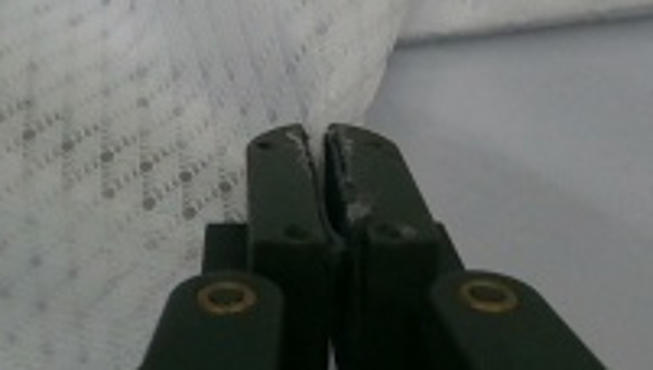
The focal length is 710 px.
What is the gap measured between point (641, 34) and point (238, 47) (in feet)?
0.224

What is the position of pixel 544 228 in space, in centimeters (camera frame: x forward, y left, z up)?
(11.4, -3.4, -0.7)

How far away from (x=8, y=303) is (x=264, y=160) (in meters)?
0.045

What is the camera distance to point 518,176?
117 millimetres

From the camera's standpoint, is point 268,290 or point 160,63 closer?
point 268,290

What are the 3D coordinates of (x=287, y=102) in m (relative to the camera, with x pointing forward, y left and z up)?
(0.106, 0.006, 0.012)

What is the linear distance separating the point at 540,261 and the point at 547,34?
40 millimetres

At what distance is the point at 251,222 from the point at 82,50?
57 mm

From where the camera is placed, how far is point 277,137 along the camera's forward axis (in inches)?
3.78

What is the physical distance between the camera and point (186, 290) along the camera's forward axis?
7.0 cm

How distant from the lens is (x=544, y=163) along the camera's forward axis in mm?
117

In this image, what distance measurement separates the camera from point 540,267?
4.42 inches

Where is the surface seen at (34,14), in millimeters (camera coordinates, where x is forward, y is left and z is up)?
(121, 52, 30)

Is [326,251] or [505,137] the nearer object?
[326,251]

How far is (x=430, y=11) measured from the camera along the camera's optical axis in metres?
0.129

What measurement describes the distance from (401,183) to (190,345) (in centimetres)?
3.4

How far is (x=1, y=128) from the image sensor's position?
10.9cm

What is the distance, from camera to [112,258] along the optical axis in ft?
0.332

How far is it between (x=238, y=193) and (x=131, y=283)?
0.066ft

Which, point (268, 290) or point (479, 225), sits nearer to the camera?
point (268, 290)

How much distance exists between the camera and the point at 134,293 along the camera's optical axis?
100 mm
